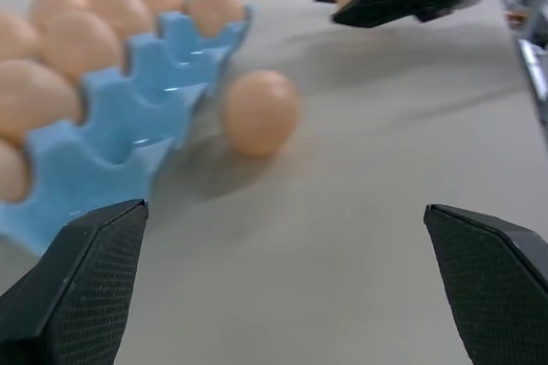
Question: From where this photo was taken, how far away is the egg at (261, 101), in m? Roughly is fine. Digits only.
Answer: 0.20

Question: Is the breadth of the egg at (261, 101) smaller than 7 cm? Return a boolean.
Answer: true

